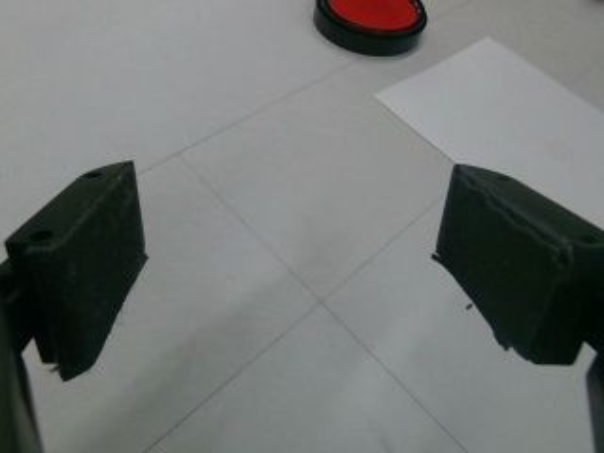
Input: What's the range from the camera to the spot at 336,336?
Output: Looks like 0.148 meters.
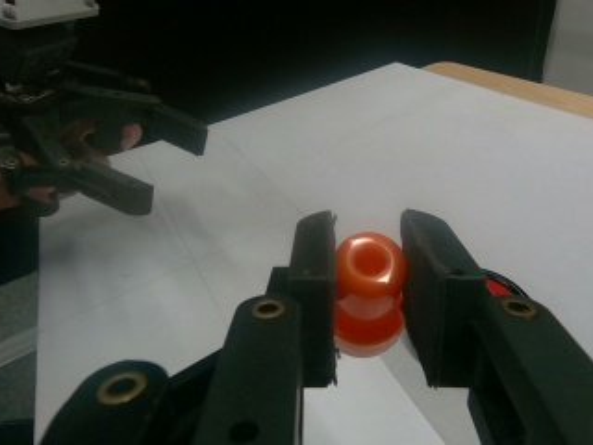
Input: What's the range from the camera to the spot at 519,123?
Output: Looks like 0.389 meters.
